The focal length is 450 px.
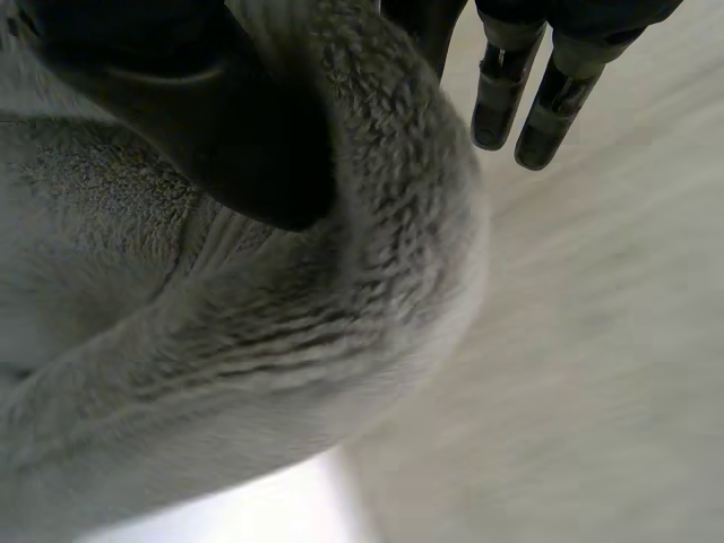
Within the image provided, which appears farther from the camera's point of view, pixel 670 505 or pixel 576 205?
pixel 576 205

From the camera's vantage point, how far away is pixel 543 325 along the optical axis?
555 mm

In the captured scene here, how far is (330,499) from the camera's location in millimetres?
584

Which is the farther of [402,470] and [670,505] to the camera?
[402,470]

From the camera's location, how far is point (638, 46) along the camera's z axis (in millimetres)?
590

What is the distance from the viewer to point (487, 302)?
58.7 centimetres

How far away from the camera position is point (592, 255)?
1.814 feet

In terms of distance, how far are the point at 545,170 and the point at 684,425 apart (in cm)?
34.2

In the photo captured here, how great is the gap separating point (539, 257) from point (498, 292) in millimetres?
69

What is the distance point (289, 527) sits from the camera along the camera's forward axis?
1.575 feet

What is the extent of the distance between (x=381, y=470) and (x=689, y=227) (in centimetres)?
48.2

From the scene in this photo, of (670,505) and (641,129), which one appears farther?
(641,129)

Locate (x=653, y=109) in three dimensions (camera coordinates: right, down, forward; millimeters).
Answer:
(379, -204, 566)

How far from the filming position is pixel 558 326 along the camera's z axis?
21.60 inches

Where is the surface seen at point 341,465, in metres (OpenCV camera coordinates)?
(-0.023, 0.269, 0.605)

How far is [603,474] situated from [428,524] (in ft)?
0.704

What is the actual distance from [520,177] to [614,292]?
19.1 cm

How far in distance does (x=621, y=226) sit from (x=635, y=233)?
17 mm

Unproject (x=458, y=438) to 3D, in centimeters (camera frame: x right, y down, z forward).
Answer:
(12.7, 21.5, 56.1)

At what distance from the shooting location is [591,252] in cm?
55.4

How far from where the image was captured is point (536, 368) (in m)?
0.546
